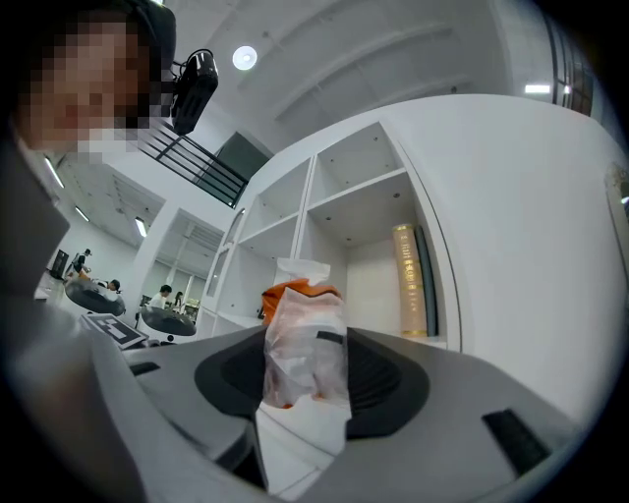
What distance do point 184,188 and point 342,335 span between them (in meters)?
2.59

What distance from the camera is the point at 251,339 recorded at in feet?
0.24

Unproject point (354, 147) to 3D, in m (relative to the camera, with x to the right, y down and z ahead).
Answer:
(0.140, -0.372, 0.466)

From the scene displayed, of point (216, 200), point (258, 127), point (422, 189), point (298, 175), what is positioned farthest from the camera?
point (258, 127)

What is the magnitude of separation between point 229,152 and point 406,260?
3.88 meters

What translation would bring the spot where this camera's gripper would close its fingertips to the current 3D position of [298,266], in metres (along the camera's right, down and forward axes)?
(-0.007, -0.040, 0.011)

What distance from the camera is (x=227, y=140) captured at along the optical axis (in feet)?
8.44

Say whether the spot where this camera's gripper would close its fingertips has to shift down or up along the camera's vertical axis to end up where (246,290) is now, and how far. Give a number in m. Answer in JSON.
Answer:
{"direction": "down", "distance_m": 0.123}

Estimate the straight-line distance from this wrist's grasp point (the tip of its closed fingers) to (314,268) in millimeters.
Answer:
40

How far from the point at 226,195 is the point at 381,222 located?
2.84 meters

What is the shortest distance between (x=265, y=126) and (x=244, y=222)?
3277 mm

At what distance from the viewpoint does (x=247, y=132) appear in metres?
2.61

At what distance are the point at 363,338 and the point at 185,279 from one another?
7000 millimetres

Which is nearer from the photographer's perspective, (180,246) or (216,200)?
(216,200)

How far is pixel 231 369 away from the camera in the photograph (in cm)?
5.1

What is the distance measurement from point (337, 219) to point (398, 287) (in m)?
0.26

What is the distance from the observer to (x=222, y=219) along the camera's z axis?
202.1 centimetres

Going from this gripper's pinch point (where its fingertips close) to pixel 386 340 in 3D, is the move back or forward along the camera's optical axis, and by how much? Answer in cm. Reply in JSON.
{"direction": "back", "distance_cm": 3.9}

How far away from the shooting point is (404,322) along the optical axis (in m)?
0.22

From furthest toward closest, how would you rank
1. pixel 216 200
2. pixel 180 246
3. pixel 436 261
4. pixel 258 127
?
pixel 180 246 → pixel 258 127 → pixel 216 200 → pixel 436 261

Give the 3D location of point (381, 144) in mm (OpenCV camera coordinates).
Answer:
(233, -372, 432)

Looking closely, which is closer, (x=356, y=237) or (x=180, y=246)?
(x=356, y=237)

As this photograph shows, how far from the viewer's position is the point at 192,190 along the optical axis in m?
1.69

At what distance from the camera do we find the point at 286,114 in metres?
2.43

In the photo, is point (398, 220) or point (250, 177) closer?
point (398, 220)

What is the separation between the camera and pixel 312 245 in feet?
1.23

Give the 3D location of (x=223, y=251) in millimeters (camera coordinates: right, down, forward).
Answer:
(-479, 3, 702)
